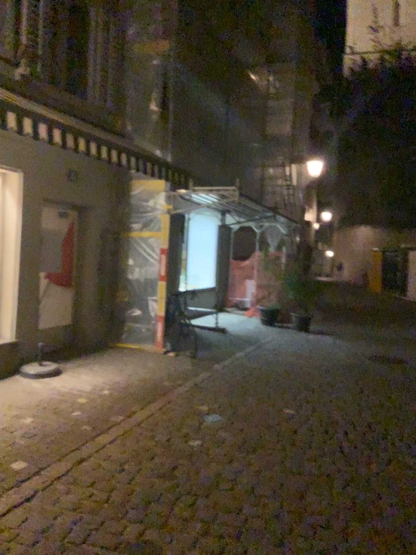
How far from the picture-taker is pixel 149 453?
12.0 feet

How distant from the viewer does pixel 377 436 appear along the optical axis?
4137 millimetres

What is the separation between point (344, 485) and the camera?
3.26 meters

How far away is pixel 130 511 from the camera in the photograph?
9.40ft

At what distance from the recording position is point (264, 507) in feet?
9.63

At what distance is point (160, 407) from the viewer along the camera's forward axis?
4699 millimetres

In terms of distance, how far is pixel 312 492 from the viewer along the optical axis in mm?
3150

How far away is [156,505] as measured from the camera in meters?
2.94

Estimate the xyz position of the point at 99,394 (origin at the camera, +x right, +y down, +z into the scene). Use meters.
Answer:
(-1.15, 1.31, 4.97)

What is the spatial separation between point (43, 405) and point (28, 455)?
107 centimetres

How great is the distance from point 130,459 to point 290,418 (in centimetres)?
172

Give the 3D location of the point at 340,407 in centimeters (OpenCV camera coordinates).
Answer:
(138, 141, 482)

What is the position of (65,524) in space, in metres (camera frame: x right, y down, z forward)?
(-0.83, 1.48, 2.72)

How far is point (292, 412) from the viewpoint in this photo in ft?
15.5
